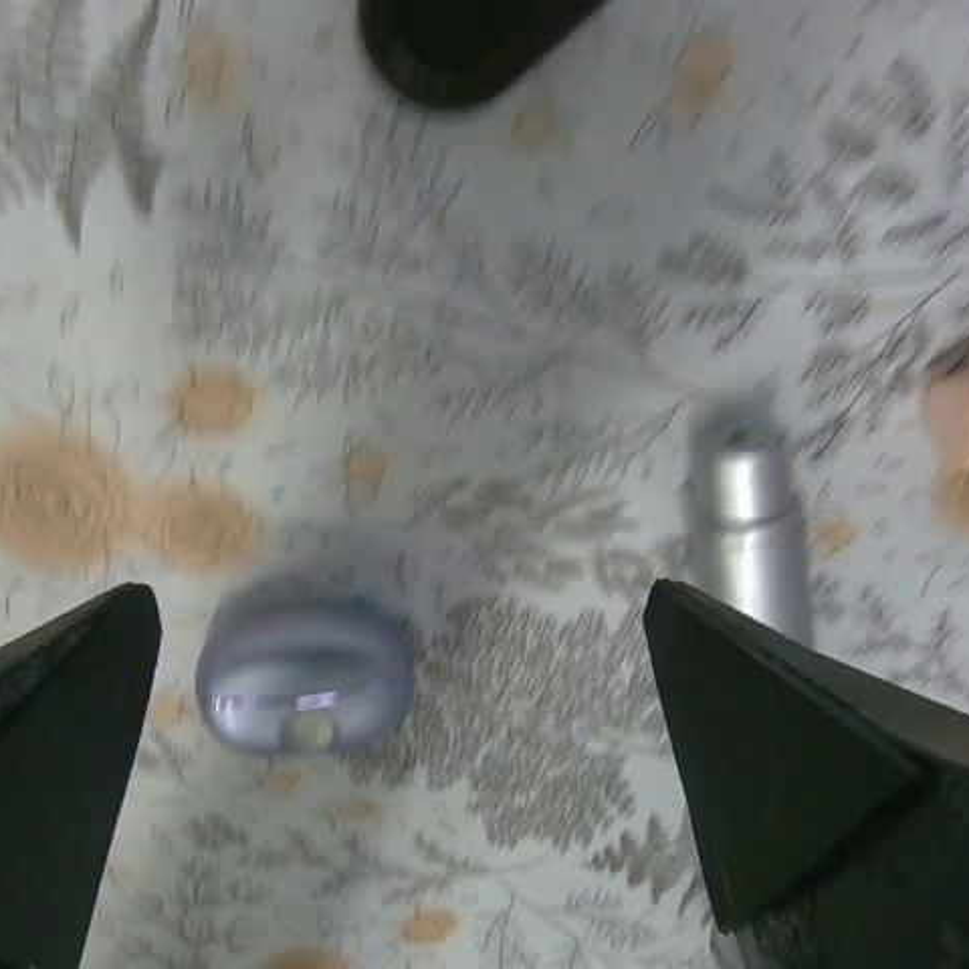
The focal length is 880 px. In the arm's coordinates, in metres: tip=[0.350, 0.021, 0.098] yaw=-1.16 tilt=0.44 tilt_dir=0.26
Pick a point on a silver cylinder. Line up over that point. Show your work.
Silver cylinder: at (745, 509)
Where the gripper would land: (378, 405)
Gap right in the picture: about 0.096 m
Gap up in the picture: about -0.022 m
Picture right, in the arm's axes = (cos(yaw), sin(yaw)) = (cos(-1.16), sin(-1.16)) = (0.399, -0.917)
Picture up, in the arm's axes = (-sin(yaw), cos(yaw)) = (0.917, 0.399)
Move = gap right * picture right + gap up * picture up = 0.096 * (0.399, -0.917) + (-0.022) * (0.917, 0.399) = (0.018, -0.097) m
New position = tip + move = (0.350, 0.021) + (0.018, -0.097) = (0.368, -0.076) m
Length of the move = sqrt(0.018^2 + (-0.097)^2) = 0.099 m
Lined up already (within 0.02 m)? 0.099 >= 0.02, so no
